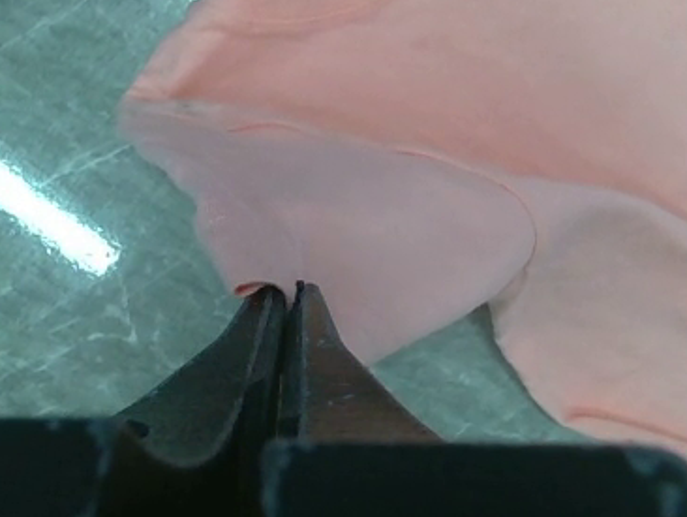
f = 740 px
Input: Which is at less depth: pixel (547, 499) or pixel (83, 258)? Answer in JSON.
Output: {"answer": "pixel (547, 499)"}
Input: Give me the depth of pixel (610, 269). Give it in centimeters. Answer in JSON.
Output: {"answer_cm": 40.7}
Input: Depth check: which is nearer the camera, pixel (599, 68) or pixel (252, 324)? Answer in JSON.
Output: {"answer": "pixel (252, 324)"}
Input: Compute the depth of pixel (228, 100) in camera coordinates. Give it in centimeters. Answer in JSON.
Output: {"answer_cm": 35.5}
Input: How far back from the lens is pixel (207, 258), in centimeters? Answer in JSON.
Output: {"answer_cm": 37.7}
